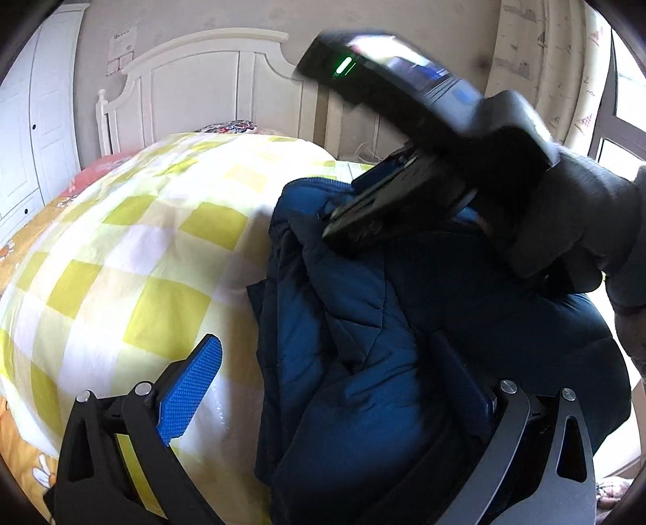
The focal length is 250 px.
camera range to the point at column 504, row 190 = 6.7cm
the point at column 335, row 101 camera distance = 95.9cm
the point at column 438, row 383 range from camera = 8.7cm
far object the point at column 159, row 270 vs the point at column 337, row 61 = The point at column 159, row 270
viewer distance to the point at column 115, row 233 = 17.9cm
the point at column 366, row 403 camera range = 7.7cm
